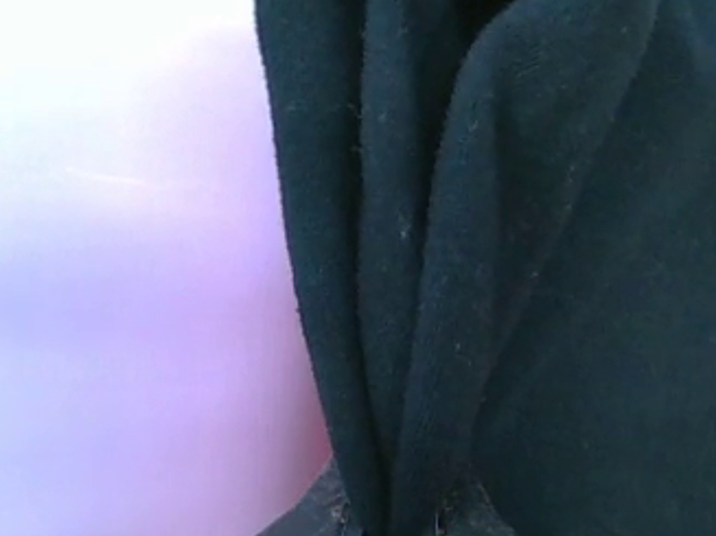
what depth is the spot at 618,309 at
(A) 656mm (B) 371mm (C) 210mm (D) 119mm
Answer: C
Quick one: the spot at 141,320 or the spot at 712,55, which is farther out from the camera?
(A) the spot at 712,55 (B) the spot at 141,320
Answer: B
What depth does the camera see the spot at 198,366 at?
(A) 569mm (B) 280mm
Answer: B
